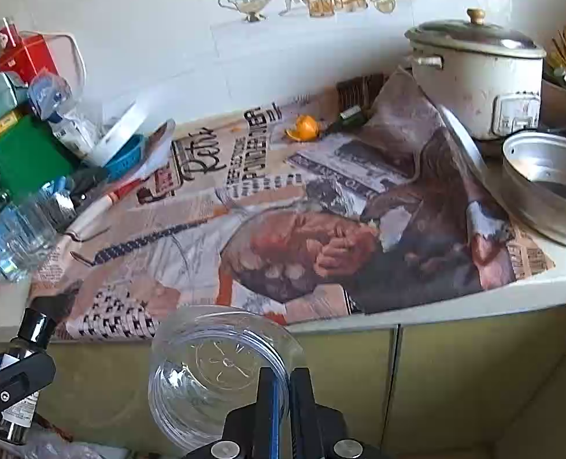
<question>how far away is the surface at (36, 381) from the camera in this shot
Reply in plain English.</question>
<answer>Roughly 0.138 meters from the viewpoint.</answer>
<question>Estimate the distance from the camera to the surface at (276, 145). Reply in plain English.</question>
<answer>Maybe 0.695 meters.</answer>
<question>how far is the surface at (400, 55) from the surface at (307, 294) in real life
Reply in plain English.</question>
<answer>Estimated: 0.614 meters.</answer>
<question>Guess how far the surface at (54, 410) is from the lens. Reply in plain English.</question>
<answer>Somewhere near 0.738 meters.</answer>
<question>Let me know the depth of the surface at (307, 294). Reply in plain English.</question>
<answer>It's about 0.375 meters away.</answer>
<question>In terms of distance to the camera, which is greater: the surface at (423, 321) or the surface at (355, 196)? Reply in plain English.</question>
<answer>I'd go with the surface at (355, 196).</answer>
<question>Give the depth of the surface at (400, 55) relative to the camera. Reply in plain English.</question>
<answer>That's 0.701 meters.</answer>
